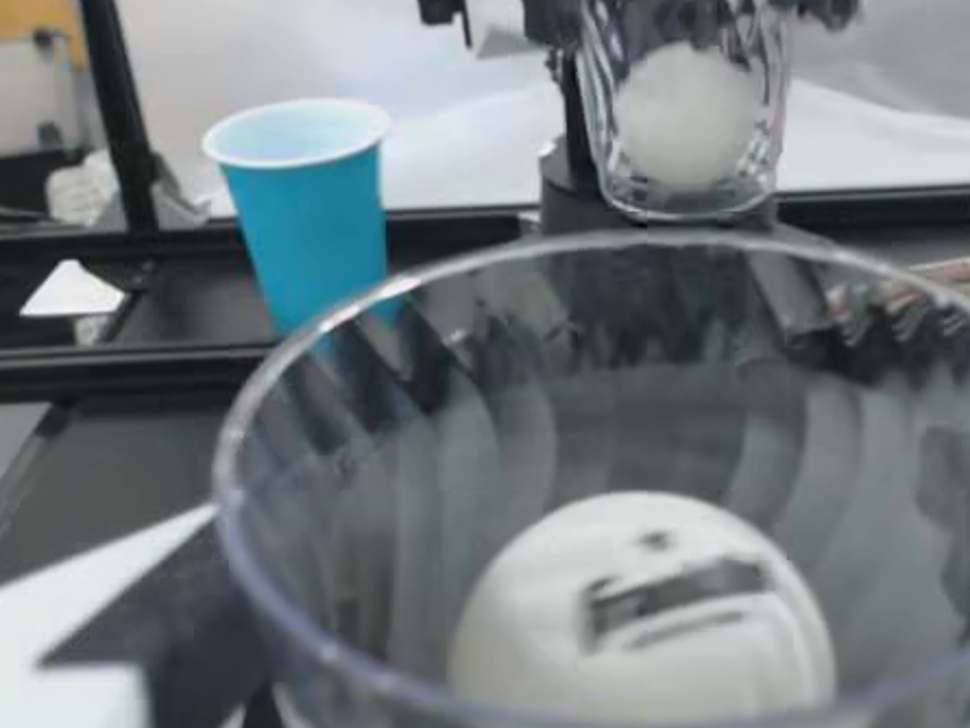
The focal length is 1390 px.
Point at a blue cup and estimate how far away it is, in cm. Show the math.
Position in the image: (301, 160)
Opposite edges: (242, 231), (377, 175)
Apparent span = √((377 − 242)² + (231 − 175)²) = 146 px
Real span ≈ 7.7 cm
Depth = focal length × real span / apparent span = 1390 × 7.7 / 146 = 73.3 cm
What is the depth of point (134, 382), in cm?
72.1
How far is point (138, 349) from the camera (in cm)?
72.4
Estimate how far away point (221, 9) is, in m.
0.862
